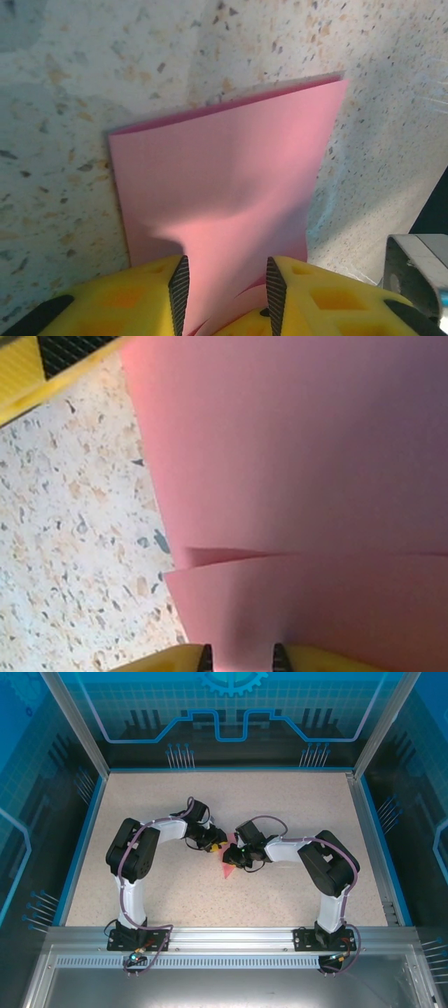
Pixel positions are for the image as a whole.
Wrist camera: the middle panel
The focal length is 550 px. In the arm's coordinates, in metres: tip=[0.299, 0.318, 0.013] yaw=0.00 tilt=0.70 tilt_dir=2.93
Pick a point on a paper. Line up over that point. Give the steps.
Paper: pixel (416, 336)
Spot straight below the gripper: (260, 657)
Error right in the picture ~ 0.024 m
Error up in the picture ~ 0.056 m
Picture right, in the arm's axes = (cos(yaw), sin(yaw)) = (cos(0.00), sin(0.00)) = (1.000, 0.000)
Picture up, in the arm's axes = (-sin(yaw), cos(yaw)) = (0.000, 1.000)
Move = error right * picture right + error up * picture up = 0.024 * (1.000, 0.000) + 0.056 * (0.000, 1.000) = (0.024, 0.056) m
Goal = tip + move = (0.299, 0.318) + (0.024, 0.056) = (0.323, 0.374) m
Distance to move = sqrt(0.024**2 + 0.056**2) = 0.061 m
Lined up already (within 0.02 m)? 0.061 >= 0.02, so no
